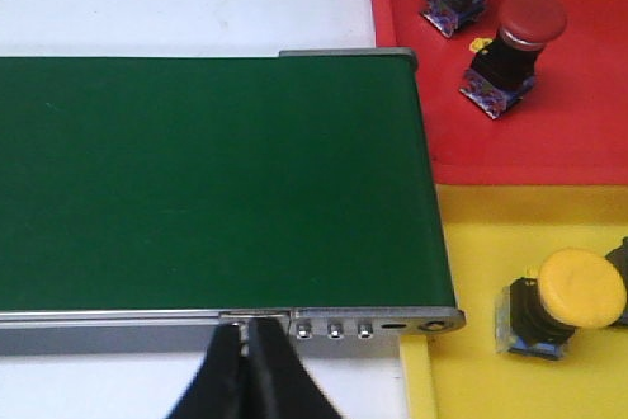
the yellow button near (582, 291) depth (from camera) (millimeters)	282
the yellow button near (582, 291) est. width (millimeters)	37
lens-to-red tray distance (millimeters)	413
